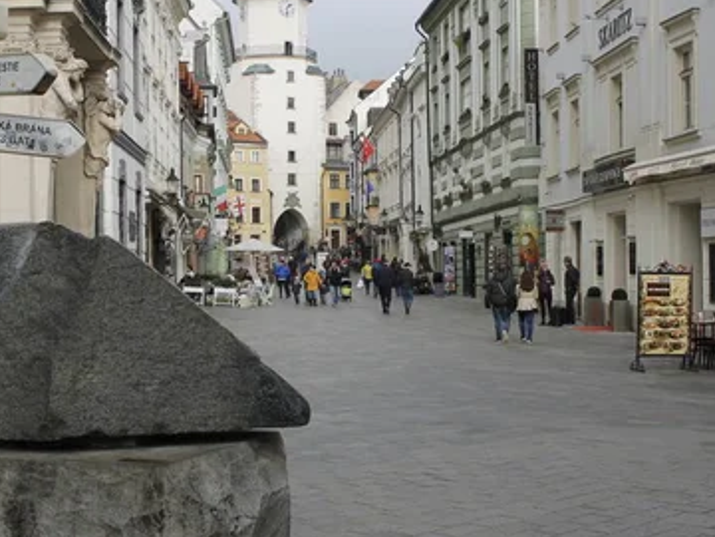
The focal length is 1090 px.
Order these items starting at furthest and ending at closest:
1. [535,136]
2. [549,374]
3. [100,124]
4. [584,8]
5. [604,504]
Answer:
[535,136] → [584,8] → [100,124] → [549,374] → [604,504]

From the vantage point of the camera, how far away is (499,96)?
39.2m

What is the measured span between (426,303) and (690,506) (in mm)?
34918

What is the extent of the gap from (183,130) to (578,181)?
24577 millimetres

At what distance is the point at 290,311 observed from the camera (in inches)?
1379

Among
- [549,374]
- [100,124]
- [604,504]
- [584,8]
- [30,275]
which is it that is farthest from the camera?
[584,8]

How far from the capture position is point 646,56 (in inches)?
960

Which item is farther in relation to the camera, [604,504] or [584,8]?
[584,8]

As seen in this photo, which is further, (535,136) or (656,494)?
(535,136)

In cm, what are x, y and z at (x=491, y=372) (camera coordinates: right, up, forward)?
(184, -144, 1516)

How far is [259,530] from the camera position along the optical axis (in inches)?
174

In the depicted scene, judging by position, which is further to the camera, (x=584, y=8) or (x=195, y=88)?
(x=195, y=88)

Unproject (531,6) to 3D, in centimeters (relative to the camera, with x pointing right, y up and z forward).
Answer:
(562, 849, 3584)

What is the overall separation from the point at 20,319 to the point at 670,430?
707 centimetres

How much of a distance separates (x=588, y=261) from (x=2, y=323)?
1023 inches

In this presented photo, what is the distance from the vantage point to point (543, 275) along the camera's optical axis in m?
28.6

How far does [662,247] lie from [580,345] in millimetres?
4240

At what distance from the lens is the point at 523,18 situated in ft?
118

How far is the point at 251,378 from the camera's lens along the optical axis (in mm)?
4440

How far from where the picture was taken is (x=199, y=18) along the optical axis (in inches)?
3099

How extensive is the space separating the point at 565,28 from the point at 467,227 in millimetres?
15831

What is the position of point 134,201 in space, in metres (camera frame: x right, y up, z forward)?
(-6.05, 1.80, 29.11)

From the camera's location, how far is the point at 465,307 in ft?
122
